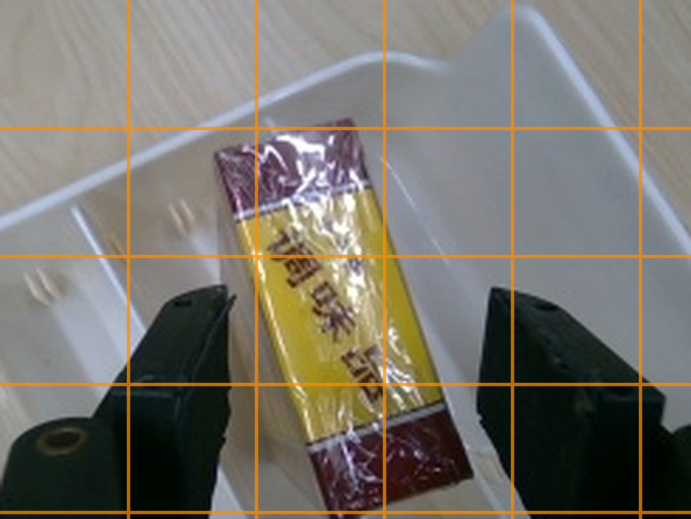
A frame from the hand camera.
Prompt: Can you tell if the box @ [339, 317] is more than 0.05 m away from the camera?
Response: yes

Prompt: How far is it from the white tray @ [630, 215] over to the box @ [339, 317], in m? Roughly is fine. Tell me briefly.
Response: roughly 0.15 m

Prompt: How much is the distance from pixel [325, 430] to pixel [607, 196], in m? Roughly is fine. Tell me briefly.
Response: approx 0.16 m

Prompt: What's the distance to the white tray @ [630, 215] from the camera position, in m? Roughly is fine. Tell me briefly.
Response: 0.21 m.

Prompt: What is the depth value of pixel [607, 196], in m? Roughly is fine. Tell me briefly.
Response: Roughly 0.21 m.

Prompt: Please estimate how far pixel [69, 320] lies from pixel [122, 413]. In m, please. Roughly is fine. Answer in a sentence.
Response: It's about 0.14 m.

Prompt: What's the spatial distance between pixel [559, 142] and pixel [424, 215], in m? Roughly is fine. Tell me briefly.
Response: Best guess: 0.05 m.

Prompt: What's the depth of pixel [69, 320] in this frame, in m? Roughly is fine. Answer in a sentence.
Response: That's 0.20 m.

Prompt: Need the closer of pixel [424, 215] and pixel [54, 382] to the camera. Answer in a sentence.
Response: The nearer one is pixel [54, 382].

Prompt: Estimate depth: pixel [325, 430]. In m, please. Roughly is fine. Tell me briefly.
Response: About 0.09 m.

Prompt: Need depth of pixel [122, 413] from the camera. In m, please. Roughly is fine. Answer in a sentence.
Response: I'd estimate 0.07 m.

